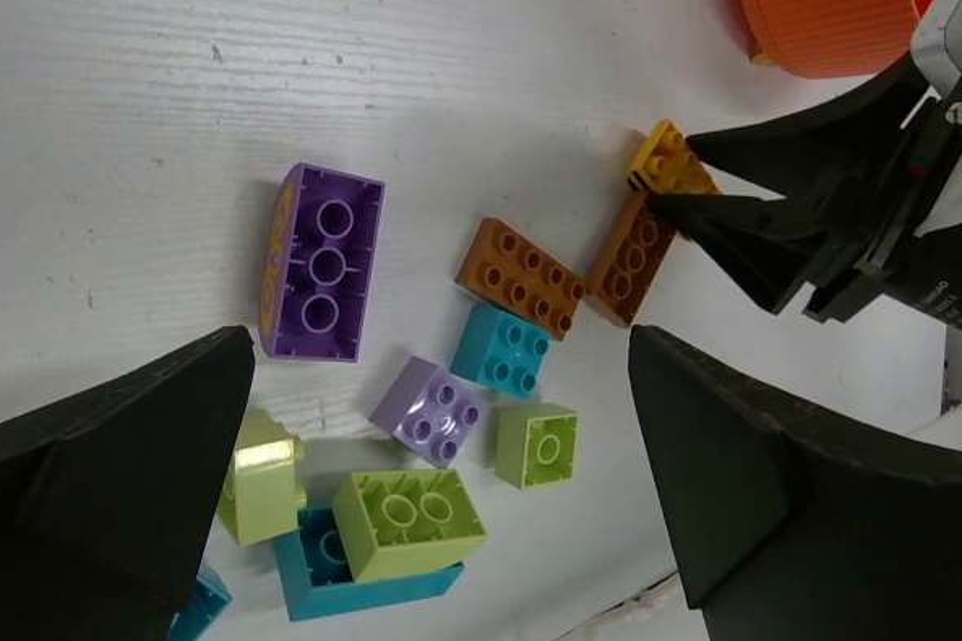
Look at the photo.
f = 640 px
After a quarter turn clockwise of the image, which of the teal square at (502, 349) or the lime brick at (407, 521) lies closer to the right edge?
the teal square
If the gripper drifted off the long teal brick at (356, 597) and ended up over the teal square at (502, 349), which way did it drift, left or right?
right
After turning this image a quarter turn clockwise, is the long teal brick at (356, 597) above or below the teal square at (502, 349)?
above
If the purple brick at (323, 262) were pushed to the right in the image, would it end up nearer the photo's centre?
yes
